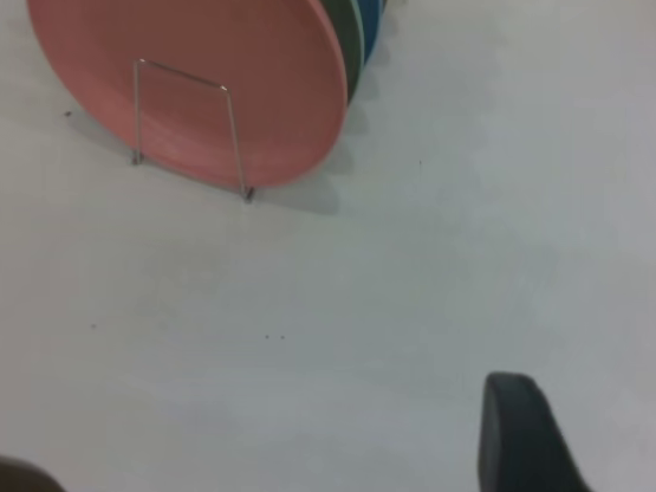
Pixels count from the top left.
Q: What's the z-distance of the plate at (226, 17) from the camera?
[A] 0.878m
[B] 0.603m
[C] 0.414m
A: C
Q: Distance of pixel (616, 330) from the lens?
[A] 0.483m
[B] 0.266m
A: A
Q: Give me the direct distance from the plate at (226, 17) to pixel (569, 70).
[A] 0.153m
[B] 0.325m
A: B
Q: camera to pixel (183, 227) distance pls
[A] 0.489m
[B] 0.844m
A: A
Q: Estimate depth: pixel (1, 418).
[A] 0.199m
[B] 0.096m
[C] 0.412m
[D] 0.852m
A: C
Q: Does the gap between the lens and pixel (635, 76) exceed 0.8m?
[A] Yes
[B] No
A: B
